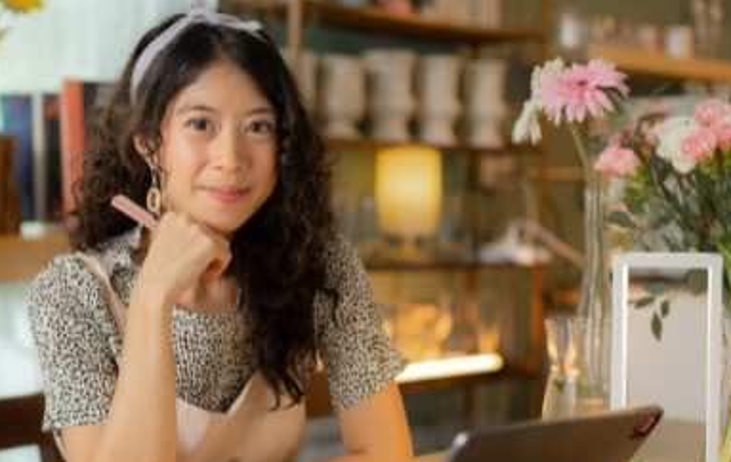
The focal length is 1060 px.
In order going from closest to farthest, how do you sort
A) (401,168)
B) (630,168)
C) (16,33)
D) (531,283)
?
(630,168) < (16,33) < (401,168) < (531,283)

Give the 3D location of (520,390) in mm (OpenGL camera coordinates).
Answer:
(562, -580, -3856)

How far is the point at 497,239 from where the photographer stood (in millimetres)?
3778

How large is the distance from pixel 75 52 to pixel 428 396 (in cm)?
161

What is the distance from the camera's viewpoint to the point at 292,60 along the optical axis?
9.21ft

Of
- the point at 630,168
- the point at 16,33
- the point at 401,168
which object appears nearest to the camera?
the point at 630,168

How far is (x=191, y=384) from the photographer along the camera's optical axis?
1.37m

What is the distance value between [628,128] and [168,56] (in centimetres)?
57

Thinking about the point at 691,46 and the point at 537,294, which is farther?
the point at 691,46

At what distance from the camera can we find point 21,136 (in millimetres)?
2273

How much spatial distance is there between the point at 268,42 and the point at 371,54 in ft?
5.93

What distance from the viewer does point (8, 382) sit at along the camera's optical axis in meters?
2.59

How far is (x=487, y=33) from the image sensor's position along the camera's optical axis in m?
3.37

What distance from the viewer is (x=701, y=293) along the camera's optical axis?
1.16 m

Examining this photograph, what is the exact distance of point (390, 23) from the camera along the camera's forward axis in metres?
3.19

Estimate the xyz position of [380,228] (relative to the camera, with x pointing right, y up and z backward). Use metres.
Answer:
(0.05, 0.01, -3.29)

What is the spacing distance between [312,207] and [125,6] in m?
1.51

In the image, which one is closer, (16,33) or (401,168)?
(16,33)

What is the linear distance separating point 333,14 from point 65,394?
202cm

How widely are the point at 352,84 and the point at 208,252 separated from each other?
1917mm

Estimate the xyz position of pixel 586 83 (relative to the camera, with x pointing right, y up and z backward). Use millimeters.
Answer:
(261, 174, -1272)

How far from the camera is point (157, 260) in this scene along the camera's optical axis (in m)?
1.20
